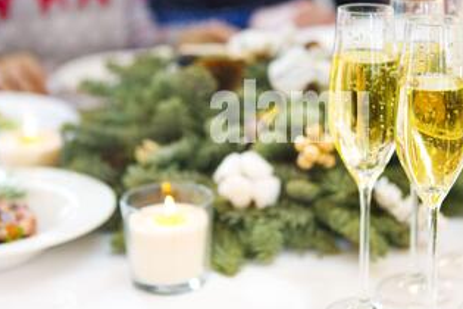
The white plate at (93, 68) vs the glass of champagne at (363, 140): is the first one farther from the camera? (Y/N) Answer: Y.
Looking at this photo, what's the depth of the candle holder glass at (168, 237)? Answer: 1077 millimeters.
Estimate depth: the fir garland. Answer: 1228 millimeters.
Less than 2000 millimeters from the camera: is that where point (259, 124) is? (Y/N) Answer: Y.
